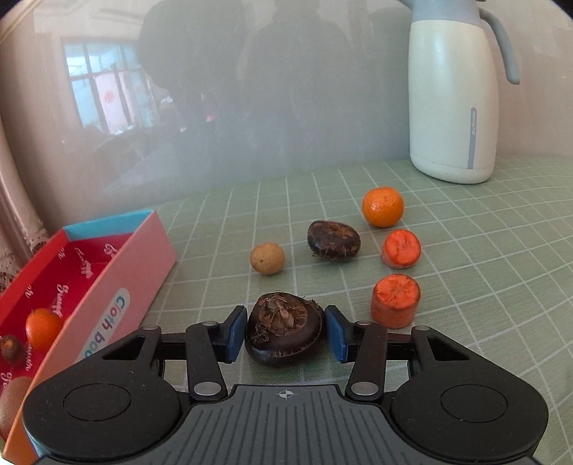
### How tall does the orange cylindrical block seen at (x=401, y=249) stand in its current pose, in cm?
~2.3 cm

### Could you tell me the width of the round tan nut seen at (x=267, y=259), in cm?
~2.8 cm

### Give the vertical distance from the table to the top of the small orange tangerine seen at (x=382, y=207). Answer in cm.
~3.4 cm

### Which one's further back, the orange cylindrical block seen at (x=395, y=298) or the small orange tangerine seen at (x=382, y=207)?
The small orange tangerine

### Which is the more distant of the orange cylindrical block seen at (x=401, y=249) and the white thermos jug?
The white thermos jug

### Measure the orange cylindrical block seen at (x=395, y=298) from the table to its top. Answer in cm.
~2.3 cm

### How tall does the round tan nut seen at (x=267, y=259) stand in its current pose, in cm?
~2.4 cm

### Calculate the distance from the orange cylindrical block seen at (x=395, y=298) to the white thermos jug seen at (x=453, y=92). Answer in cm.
~26.2 cm

